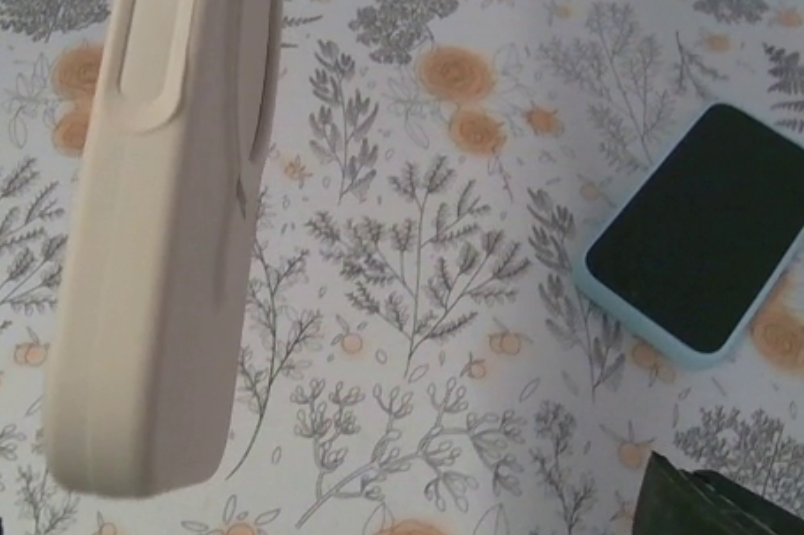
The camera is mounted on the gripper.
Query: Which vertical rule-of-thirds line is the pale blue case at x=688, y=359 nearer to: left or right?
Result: Right.
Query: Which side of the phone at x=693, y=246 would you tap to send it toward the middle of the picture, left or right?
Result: Right.
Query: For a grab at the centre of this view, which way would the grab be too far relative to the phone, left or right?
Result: Left.
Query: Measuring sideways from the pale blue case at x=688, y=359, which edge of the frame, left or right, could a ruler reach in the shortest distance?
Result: Right.
